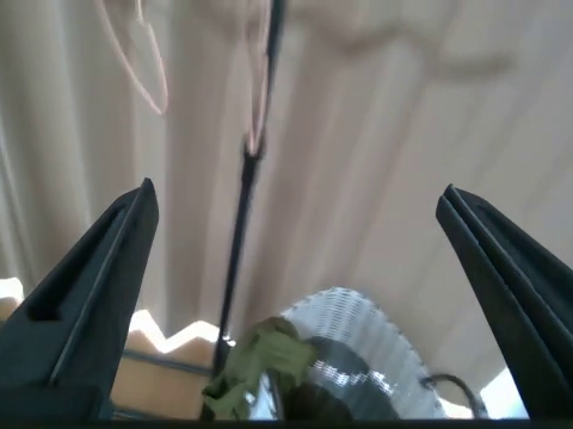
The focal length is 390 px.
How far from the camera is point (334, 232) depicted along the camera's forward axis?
3.080ft

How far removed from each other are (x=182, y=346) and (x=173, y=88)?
2.384 feet

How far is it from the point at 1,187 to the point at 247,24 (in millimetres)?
693

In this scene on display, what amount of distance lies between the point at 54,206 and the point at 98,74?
1.226ft

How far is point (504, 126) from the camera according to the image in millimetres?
758

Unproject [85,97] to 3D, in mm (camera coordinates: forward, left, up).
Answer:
(735, 395, 231)

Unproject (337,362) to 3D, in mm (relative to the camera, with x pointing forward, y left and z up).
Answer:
(918, -119, -354)

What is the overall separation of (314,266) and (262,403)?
18.03 inches

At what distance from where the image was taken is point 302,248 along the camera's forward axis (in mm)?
972

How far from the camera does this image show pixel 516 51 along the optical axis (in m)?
0.671

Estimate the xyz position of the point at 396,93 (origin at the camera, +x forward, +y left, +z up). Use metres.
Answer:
(0.719, -0.204, 0.225)

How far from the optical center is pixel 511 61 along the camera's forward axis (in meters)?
0.681

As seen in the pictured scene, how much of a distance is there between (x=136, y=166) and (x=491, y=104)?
0.725 meters

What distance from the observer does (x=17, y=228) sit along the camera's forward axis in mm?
954

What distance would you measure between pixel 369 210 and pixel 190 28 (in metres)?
0.531

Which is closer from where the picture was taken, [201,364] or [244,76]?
[244,76]

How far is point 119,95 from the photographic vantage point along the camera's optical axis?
0.721 meters

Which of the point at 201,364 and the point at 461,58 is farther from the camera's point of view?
the point at 201,364

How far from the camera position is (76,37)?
66.6 centimetres

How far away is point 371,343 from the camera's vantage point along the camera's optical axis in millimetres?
850
